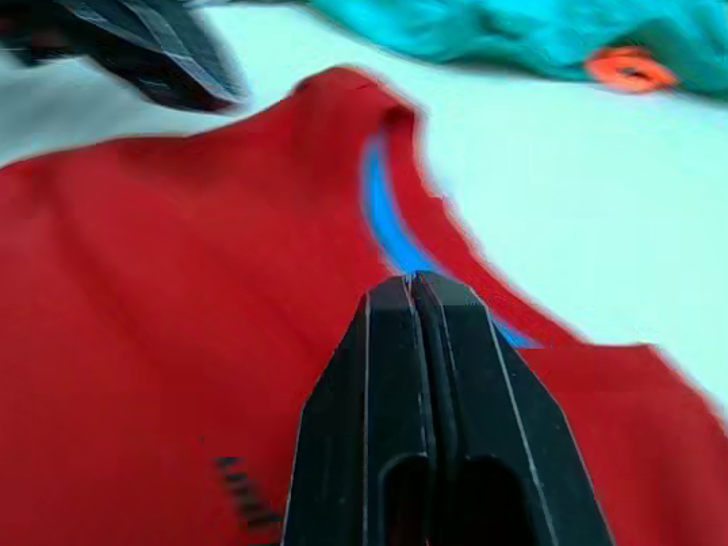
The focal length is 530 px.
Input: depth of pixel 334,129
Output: 0.182 meters
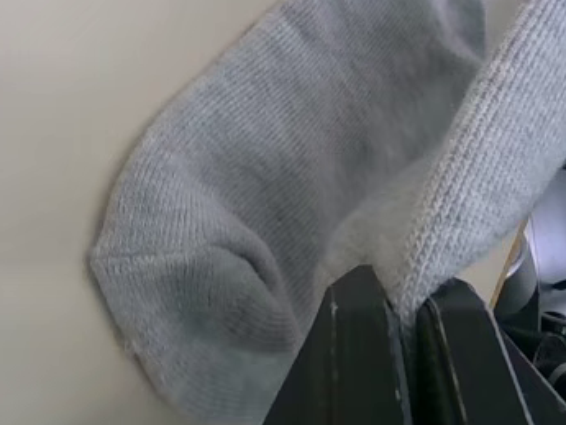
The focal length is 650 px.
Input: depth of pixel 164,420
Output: 0.114 meters
